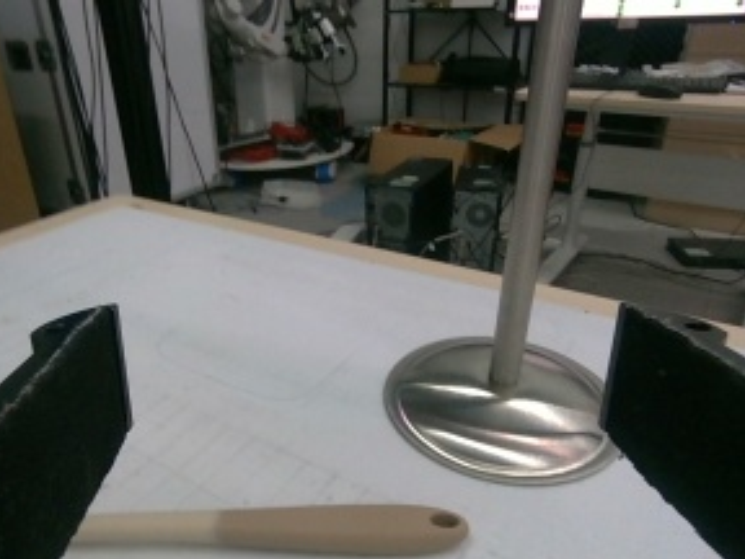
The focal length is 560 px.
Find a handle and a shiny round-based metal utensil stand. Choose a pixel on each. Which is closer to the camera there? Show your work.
Handle: at (337, 529), depth: about 26.3 cm
Shiny round-based metal utensil stand: at (523, 438), depth: about 31.8 cm
Comparison: 26.3 < 31.8
Closer to the camera: handle
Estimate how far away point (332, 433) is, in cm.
34.2
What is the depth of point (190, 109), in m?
2.54
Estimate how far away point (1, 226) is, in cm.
197.4
